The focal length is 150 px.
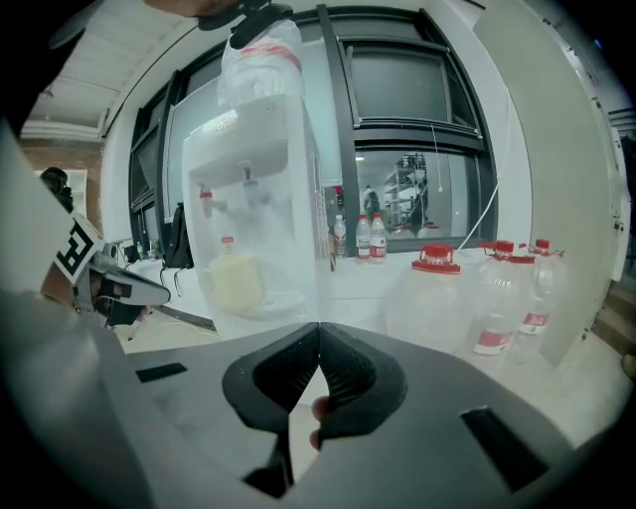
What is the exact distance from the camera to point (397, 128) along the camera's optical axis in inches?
24.60

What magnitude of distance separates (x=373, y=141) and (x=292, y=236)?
0.781 m

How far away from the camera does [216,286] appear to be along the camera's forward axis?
0.786ft

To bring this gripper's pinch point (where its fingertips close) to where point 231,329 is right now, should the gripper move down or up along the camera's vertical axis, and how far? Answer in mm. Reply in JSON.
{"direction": "down", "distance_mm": 154}

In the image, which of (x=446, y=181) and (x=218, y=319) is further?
(x=446, y=181)

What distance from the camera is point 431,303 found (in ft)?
0.960

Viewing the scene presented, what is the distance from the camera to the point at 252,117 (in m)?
0.207

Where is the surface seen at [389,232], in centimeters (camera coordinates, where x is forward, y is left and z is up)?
(92.5, -45.8, 10.9)

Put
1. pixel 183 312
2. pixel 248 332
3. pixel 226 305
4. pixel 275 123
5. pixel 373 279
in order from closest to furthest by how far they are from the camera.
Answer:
pixel 275 123 → pixel 226 305 → pixel 248 332 → pixel 373 279 → pixel 183 312

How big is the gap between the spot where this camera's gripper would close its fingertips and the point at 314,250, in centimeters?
16.0

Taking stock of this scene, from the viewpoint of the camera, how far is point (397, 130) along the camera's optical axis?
62.9cm

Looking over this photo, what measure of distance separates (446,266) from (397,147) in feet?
2.651

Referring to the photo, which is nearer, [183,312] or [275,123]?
[275,123]

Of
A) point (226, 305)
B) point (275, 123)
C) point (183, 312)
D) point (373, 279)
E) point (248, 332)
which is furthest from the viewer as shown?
point (183, 312)

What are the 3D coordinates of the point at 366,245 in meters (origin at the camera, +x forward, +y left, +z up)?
(0.626, -0.203, 0.016)

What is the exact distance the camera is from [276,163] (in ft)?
0.808

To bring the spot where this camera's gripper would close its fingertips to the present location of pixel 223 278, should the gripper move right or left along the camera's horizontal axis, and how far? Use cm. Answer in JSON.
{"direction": "left", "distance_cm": 15.3}

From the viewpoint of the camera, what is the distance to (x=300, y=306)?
0.276 m

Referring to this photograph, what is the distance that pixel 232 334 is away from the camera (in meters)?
0.332

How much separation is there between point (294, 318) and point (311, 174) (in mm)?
282

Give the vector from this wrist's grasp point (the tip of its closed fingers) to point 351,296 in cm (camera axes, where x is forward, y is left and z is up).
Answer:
(45.6, -13.4, -13.3)

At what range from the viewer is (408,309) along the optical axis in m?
0.341

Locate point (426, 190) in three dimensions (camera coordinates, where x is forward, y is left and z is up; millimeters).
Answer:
(857, -734, 397)

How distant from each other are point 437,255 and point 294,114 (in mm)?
442

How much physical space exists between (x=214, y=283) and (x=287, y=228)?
0.567 ft

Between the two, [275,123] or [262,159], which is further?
[262,159]

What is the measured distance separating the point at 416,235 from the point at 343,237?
1.910 ft
